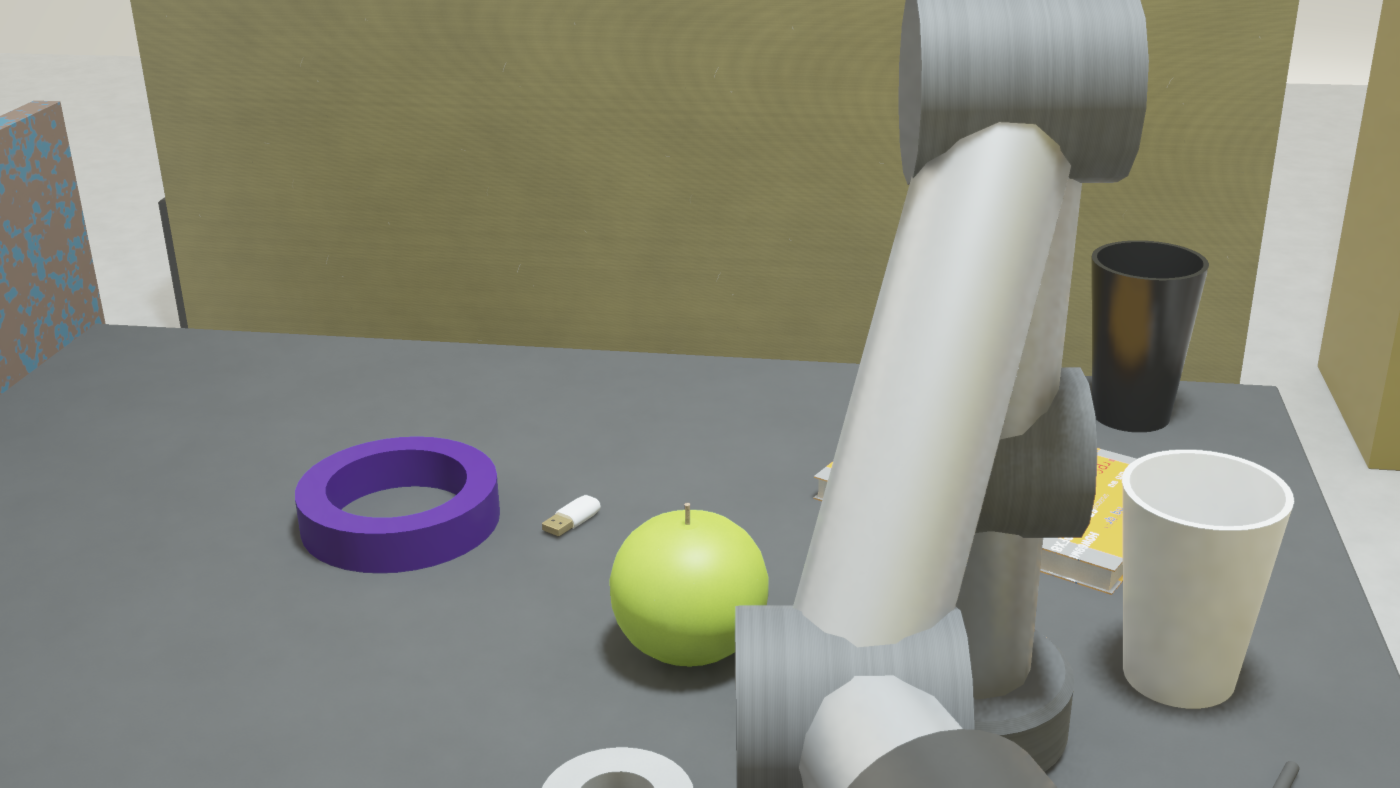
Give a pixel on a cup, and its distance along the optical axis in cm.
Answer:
[1141, 329], 87.0 cm

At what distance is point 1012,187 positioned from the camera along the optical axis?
494mm

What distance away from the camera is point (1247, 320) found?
1.109m

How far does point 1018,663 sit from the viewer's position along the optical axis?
0.618m

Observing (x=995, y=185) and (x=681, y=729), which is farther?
(x=681, y=729)

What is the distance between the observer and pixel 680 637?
2.185 feet

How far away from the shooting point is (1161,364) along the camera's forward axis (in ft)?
2.892

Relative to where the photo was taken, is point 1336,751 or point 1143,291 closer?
point 1336,751

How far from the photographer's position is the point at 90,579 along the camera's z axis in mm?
775

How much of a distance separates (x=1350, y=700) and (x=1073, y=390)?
224 mm

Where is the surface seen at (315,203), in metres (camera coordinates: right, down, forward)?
(-0.306, -0.152, 1.191)

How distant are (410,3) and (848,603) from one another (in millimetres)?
767

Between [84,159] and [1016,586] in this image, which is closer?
[1016,586]

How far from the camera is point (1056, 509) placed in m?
0.570

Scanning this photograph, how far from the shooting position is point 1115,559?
29.53 inches

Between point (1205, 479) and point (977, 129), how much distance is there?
25.7cm

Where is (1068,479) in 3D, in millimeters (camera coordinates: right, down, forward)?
(139, 32, 564)

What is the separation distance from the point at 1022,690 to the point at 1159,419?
33.4 cm

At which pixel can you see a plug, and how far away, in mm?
(571, 515), 809 mm
